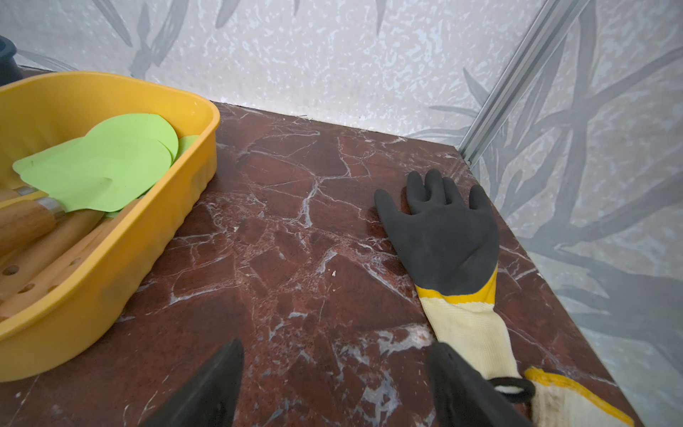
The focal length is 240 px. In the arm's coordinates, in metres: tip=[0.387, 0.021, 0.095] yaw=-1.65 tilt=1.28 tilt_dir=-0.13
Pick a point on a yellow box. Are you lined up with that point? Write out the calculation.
Yellow box: at (53, 107)
Going straight down, the gripper lands at: (311, 403)
Offset right in the picture ≈ -0.268 m
Offset up in the picture ≈ 0.193 m
Picture right, in the arm's axes = (cos(yaw), sin(yaw)) = (cos(-1.65), sin(-1.65)) = (-0.079, -0.997)
Picture up, in the arm's axes = (-sin(yaw), cos(yaw)) = (0.997, -0.079)
Move = offset right × picture right + offset up × picture up = -0.268 × (-0.079, -0.997) + 0.193 × (0.997, -0.079) = (0.214, 0.252) m
Goal = tip + move = (0.387, 0.021) + (0.214, 0.252) = (0.601, 0.273) m
Distance to move = √(0.214² + 0.252²) = 0.331 m
Lined up (within 0.02 m)? 0.331 ≥ 0.02, so no
